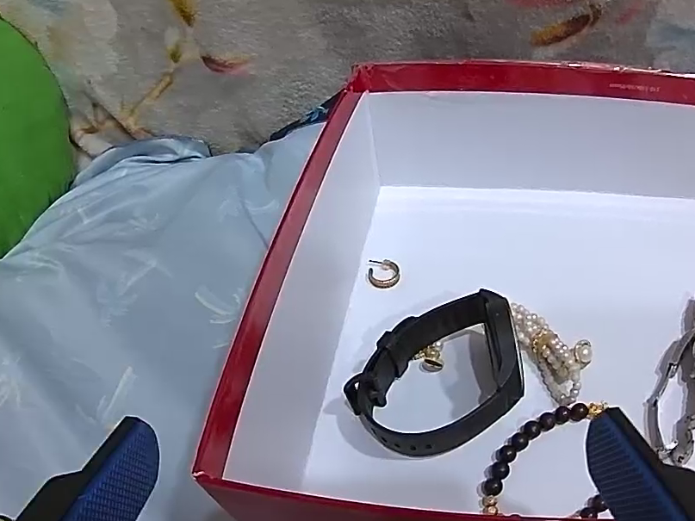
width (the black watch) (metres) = 0.074
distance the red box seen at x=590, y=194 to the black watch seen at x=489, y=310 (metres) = 0.148
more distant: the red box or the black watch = red box
